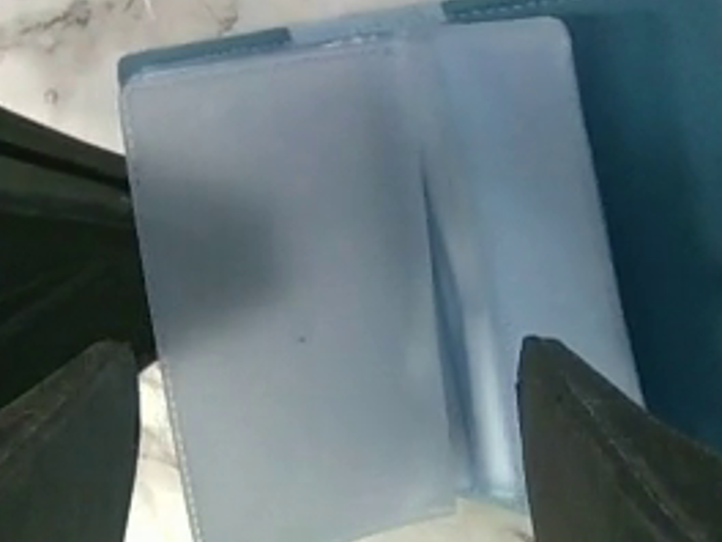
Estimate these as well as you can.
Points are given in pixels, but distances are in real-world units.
The spot at pixel (x=321, y=458) and the spot at pixel (x=132, y=42): distance? A rough figure will do. Tell me briefly.
~0.11 m

Not the pixel distance, the real one: how far is the spot at pixel (x=619, y=105) from the spot at pixel (x=559, y=228)? A rough figure will do. Answer in a sentence.
It's about 0.02 m.

Relative to the camera, is the spot at pixel (x=619, y=105) nearer than the spot at pixel (x=403, y=294)?
yes

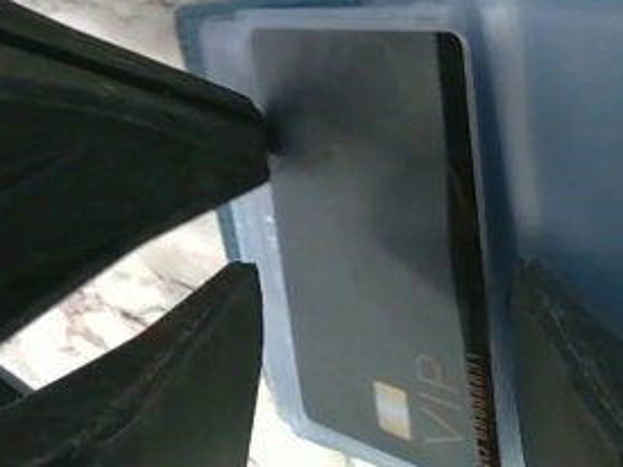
The spot at pixel (x=467, y=352) and the spot at pixel (x=159, y=121): distance? A rough figure will do. Tell me briefly.
~0.07 m

Not the pixel distance, the real one: how far is the spot at pixel (x=78, y=236) from the spot at pixel (x=583, y=388)? A rough figure will do. Answer in a sentence.
It's about 0.10 m.

Relative to the camera, is the spot at pixel (x=467, y=352) nearer than the spot at pixel (x=583, y=388)?
no

